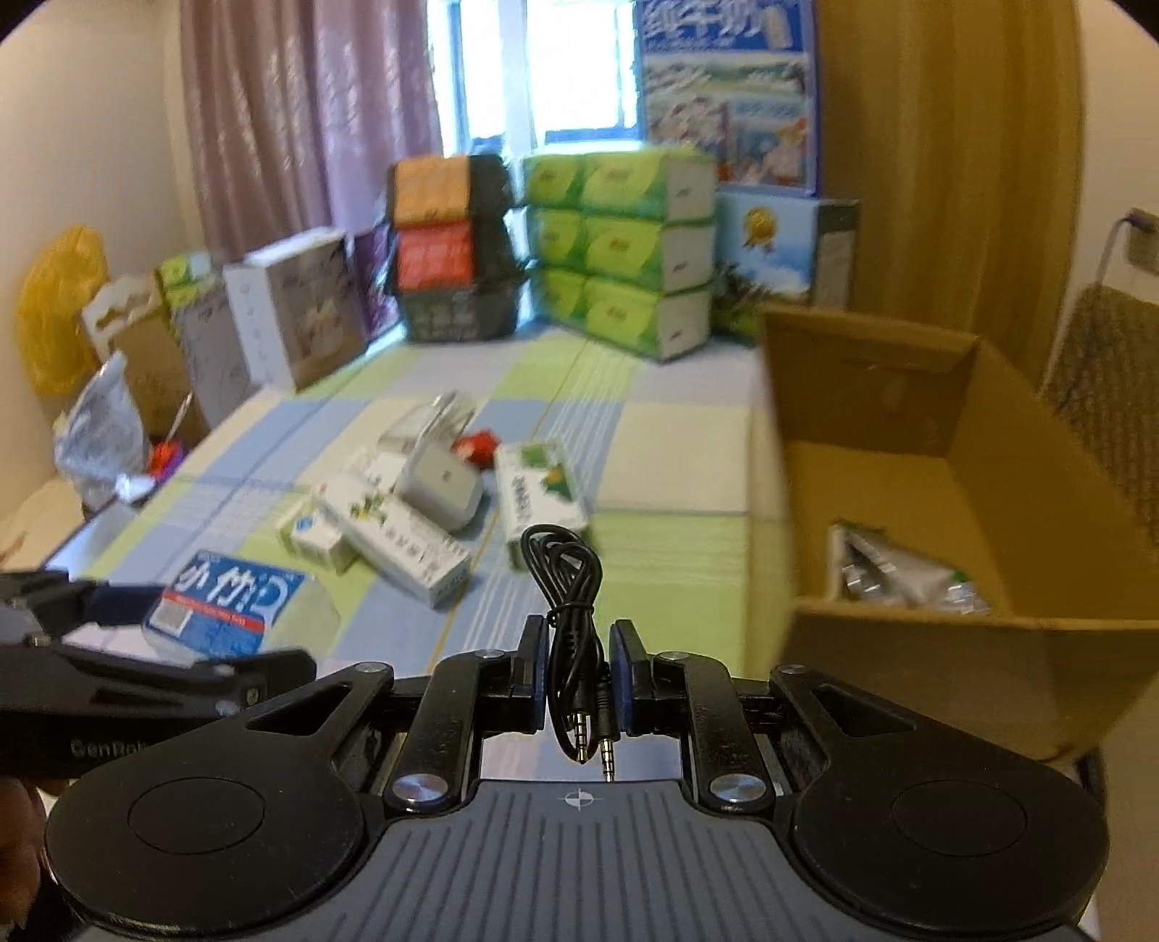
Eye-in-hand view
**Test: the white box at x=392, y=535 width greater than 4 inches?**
no

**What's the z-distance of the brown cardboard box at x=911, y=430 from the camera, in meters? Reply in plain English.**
The brown cardboard box at x=911, y=430 has a depth from the camera of 0.433 meters.

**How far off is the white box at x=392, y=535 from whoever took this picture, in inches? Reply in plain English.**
The z-distance from the camera to the white box at x=392, y=535 is 13.9 inches.

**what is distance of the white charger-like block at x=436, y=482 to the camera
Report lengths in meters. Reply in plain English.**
The distance from the camera to the white charger-like block at x=436, y=482 is 0.396 meters.

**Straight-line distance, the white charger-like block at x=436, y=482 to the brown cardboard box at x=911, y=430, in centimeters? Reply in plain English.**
The distance separating the white charger-like block at x=436, y=482 and the brown cardboard box at x=911, y=430 is roughly 41.8 centimeters.

